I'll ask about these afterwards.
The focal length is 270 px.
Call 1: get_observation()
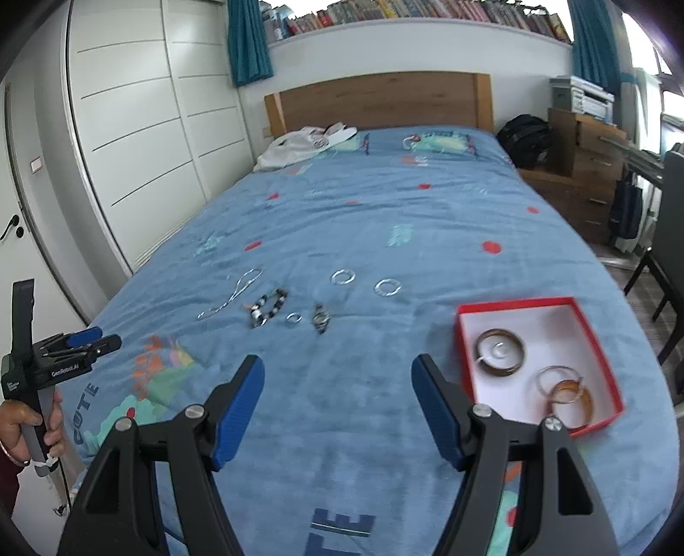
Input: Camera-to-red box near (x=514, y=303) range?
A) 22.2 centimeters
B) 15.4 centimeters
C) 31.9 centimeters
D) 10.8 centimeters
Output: C)
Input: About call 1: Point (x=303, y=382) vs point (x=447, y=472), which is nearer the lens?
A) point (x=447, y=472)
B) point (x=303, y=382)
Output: A)
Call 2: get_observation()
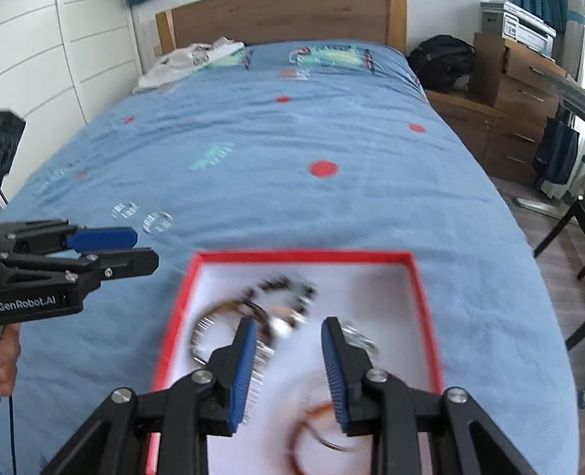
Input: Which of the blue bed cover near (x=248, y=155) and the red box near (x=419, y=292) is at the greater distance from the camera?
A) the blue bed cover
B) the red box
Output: A)
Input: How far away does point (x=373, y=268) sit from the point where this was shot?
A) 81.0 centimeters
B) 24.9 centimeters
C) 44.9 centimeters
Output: B)
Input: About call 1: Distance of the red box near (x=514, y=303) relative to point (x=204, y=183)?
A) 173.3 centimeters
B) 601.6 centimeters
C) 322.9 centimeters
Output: A)
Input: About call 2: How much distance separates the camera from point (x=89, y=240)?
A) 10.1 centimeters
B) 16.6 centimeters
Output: B)
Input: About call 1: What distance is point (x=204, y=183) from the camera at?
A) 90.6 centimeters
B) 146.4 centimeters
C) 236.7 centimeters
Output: B)
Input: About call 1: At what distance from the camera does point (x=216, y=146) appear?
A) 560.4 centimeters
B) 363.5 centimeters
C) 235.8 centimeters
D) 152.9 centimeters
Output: D)
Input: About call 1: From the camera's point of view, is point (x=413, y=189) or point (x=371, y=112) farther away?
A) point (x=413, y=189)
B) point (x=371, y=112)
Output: B)
